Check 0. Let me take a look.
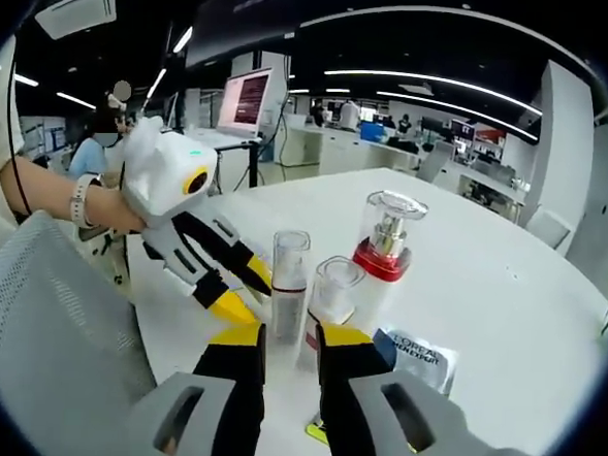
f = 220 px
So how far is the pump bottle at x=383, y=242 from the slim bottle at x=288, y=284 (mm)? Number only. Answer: 80
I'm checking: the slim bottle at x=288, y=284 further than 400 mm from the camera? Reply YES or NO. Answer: NO.
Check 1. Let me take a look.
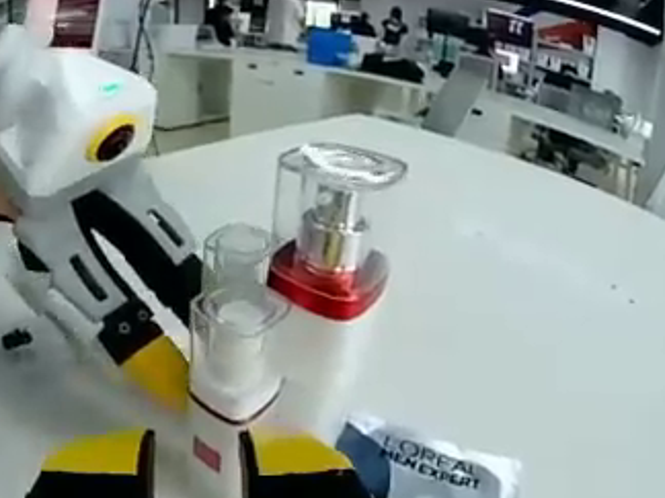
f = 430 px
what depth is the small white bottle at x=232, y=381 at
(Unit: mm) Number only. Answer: 138
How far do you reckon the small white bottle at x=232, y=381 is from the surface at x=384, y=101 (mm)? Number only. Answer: 2974
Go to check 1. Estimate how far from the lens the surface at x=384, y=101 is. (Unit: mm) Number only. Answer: 2888
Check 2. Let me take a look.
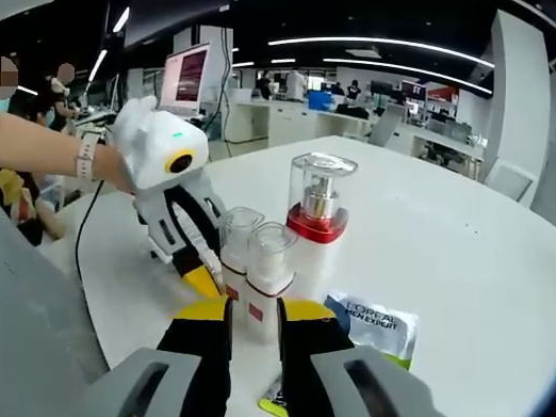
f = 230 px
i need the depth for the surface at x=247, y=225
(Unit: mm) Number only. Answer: 154
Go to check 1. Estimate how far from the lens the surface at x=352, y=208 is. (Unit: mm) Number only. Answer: 139
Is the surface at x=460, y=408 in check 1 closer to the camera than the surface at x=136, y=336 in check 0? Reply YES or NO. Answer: NO.
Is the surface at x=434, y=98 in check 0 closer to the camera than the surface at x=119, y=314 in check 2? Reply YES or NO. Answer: NO.
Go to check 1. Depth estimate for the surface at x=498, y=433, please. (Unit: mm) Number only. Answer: 258
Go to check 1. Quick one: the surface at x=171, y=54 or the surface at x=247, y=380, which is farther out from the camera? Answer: surface at x=171, y=54
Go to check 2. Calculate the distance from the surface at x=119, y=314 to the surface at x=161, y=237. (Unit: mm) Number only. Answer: 116
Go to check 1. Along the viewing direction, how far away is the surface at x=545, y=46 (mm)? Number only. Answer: 4336
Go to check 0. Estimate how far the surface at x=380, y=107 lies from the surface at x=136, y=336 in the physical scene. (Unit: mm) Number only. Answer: 6050
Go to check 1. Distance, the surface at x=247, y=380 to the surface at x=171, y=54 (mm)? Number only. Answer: 3587
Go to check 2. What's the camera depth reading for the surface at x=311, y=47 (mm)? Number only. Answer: 4362
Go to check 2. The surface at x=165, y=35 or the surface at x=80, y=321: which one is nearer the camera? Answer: surface at x=80, y=321
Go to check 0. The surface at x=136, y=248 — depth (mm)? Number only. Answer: 309
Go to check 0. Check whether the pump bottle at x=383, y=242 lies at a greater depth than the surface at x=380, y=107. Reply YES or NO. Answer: NO.
